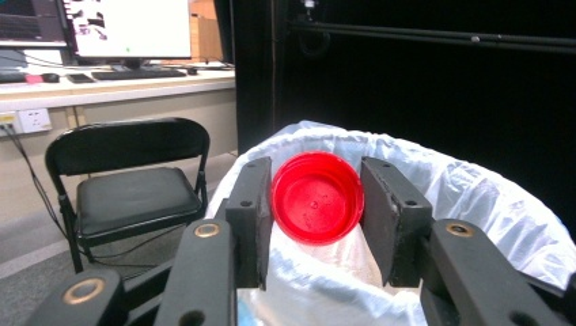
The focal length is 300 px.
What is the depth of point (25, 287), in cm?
120.2
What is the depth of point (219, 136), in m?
1.960
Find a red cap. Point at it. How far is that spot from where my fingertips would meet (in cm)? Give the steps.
Where the fingertips would meet: at (313, 182), depth ≈ 11.4 cm
Red cap: at (315, 197), depth ≈ 10.2 cm
Ahead = object depth - fingertip depth = 10.2 - 11.4 = -1.2 cm
Right of the fingertips ≈ 0.0 cm
Down from the fingertips ≈ 0.4 cm
Straight-line distance = sqrt(ahead^2 + right^2 + down^2) = sqrt((-1.2)^2 + 0.0^2 + 0.4^2) = 1.3 cm
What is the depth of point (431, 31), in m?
1.100
